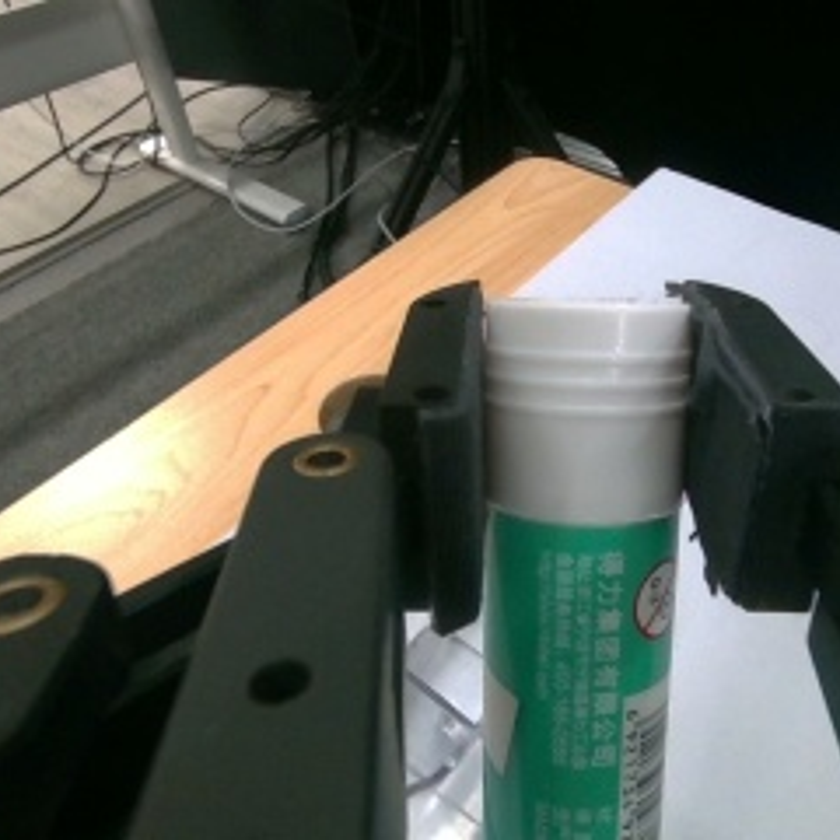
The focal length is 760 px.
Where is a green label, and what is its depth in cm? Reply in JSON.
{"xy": [575, 628], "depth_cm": 9.9}
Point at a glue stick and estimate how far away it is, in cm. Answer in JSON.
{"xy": [586, 358], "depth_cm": 9.5}
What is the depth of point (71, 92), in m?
1.896
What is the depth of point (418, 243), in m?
0.452
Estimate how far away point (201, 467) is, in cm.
33.5
